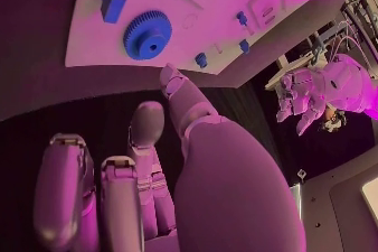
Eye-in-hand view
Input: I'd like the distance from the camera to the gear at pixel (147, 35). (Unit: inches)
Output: The camera sees the gear at pixel (147, 35) at a depth of 5.7 in.
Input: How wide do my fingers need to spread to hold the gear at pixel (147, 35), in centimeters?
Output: In reality, the gear at pixel (147, 35) is 5.7 cm wide.
